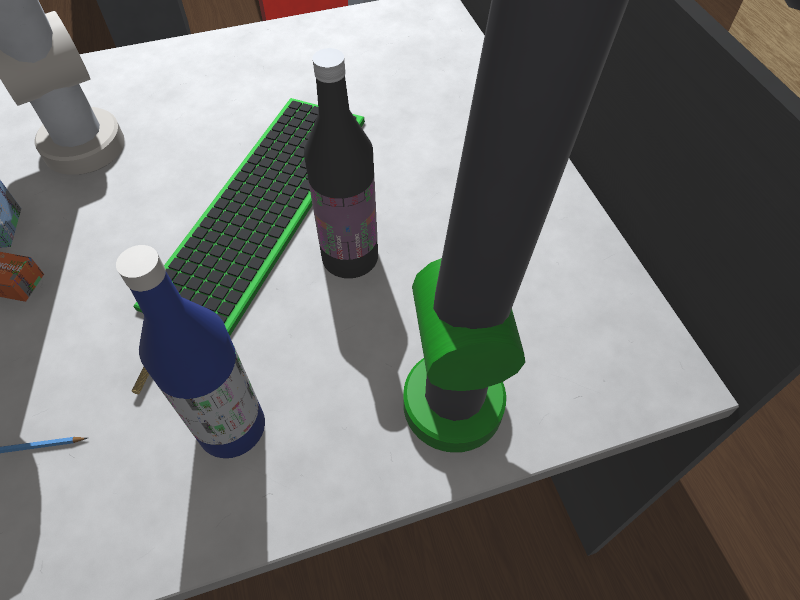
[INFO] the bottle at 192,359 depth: 518mm
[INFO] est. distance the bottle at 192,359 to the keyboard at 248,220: 369mm
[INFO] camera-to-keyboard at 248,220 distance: 850mm
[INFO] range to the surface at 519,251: 434mm
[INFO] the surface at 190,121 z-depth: 991mm
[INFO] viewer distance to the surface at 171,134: 973mm
